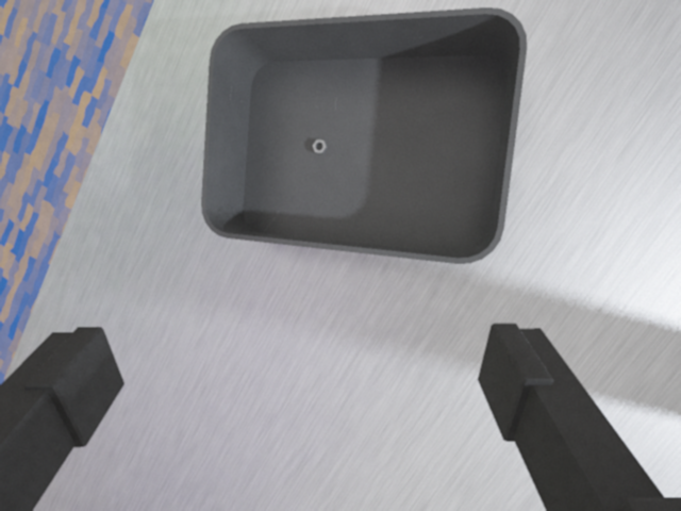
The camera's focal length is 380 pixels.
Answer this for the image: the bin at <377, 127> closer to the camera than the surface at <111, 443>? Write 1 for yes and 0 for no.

1

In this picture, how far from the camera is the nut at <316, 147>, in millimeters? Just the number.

295

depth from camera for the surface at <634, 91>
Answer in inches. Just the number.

9

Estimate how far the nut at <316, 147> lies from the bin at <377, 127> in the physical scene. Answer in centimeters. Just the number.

5

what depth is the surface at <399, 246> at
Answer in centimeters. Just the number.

28

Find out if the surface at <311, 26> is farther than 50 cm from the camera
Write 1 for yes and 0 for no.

0

